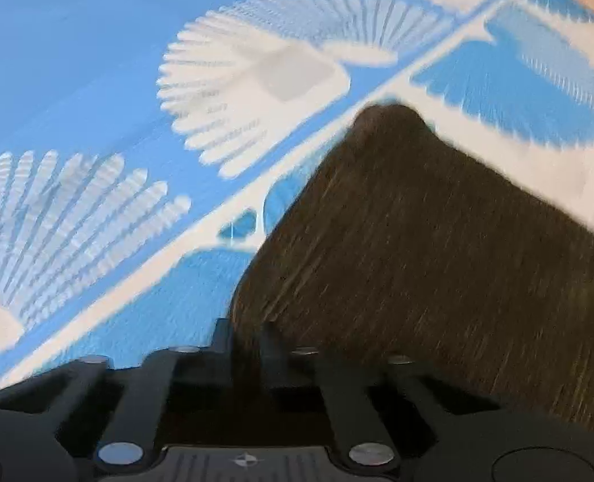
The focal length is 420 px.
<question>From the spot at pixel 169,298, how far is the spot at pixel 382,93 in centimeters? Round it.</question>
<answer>18 cm</answer>
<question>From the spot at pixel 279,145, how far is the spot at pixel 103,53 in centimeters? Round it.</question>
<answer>16 cm</answer>
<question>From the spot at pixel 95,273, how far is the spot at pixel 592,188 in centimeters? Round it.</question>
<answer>29 cm</answer>
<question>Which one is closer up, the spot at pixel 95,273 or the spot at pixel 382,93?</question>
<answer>the spot at pixel 95,273</answer>
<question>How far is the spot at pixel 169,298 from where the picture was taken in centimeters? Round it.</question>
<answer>17 cm</answer>
